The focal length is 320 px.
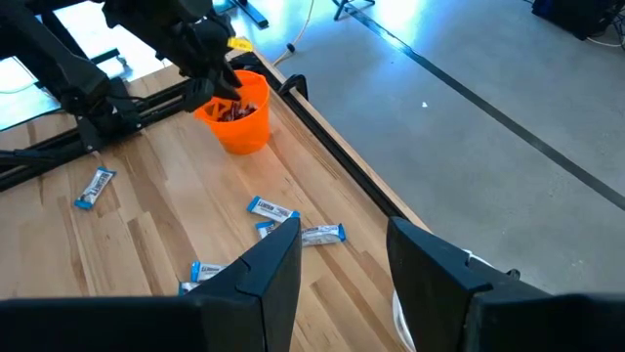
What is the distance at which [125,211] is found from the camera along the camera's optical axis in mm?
609

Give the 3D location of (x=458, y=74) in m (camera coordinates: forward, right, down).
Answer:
(2.075, 0.919, -0.666)

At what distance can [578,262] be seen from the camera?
1366mm

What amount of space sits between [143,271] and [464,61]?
2271 millimetres

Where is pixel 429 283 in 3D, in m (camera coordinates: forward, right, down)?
(0.074, 0.026, 0.025)

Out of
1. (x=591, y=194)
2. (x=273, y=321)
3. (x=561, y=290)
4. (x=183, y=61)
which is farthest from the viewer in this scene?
(x=591, y=194)

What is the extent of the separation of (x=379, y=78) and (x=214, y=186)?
5.604 feet

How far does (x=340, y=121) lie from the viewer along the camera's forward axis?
1886 mm

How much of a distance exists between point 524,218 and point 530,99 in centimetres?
86.0

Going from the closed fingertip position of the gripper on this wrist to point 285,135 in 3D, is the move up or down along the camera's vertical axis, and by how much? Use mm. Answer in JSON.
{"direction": "up", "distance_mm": 108}

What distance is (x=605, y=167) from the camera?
1.626 metres

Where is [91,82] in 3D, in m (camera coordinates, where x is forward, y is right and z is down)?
(0.591, -0.430, -0.176)

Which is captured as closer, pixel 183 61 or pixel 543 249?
pixel 183 61

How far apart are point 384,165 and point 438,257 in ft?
5.441

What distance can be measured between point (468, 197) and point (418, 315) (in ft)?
5.428

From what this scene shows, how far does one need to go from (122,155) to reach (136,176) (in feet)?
0.239

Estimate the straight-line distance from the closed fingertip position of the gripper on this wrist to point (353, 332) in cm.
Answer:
43.0

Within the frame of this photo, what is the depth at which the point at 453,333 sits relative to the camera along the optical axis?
6.4 cm

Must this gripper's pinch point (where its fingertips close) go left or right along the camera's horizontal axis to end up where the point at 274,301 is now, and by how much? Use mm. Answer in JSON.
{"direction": "left", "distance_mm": 20}

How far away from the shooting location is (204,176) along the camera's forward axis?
0.647 m

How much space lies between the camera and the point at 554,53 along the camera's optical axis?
2.157 metres

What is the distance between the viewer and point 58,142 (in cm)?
69.7

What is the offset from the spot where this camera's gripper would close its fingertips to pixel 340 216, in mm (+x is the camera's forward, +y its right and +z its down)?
(476, 29, 56)

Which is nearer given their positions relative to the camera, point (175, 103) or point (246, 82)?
point (246, 82)

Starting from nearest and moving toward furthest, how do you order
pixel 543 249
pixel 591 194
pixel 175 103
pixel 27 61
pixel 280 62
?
pixel 27 61 → pixel 175 103 → pixel 543 249 → pixel 591 194 → pixel 280 62

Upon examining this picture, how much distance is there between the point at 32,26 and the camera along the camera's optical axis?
51.9cm

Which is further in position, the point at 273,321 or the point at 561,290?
the point at 561,290
